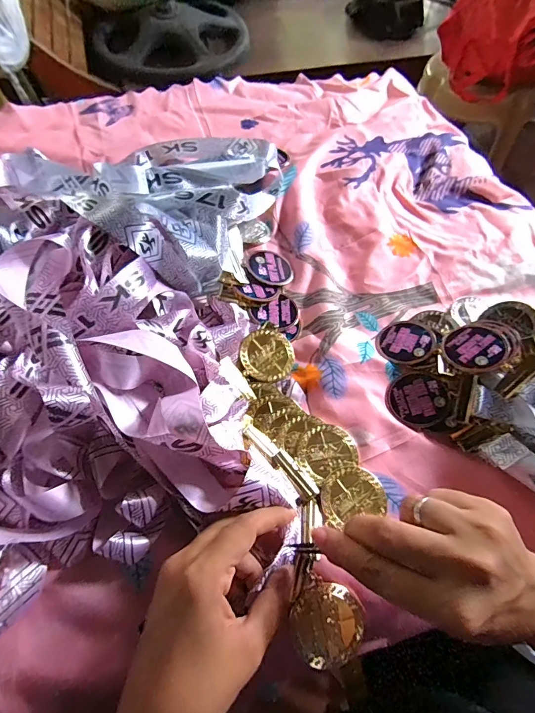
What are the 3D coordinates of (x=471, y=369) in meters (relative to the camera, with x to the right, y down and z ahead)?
(0.172, 0.011, 0.319)

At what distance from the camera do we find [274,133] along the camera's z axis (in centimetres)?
52.3

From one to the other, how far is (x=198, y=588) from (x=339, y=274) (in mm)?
311

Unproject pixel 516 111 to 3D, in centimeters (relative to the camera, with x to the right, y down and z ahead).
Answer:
(68.3, -67.3, 103.7)

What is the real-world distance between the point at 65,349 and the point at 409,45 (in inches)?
66.72

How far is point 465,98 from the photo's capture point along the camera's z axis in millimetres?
1033

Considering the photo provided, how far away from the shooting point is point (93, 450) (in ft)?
0.89

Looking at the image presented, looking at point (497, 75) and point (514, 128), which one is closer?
point (497, 75)

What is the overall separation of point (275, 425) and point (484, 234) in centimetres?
32.0

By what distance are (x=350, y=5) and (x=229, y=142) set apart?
137.3 cm

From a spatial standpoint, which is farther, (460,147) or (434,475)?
(460,147)

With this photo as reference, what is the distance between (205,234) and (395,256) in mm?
203

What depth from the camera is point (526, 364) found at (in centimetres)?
30.3

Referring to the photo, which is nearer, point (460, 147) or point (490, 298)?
point (490, 298)

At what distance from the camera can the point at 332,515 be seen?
0.930ft

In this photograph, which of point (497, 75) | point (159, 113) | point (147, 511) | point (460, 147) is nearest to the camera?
point (147, 511)

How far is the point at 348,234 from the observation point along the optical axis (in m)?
0.42

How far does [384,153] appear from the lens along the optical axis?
1.573 feet

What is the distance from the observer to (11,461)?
25.1 cm

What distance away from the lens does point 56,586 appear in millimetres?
255

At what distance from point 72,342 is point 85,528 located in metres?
0.13

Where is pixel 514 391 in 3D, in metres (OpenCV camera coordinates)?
(0.195, 0.028, 0.299)

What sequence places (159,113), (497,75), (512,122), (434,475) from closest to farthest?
(434,475), (159,113), (497,75), (512,122)
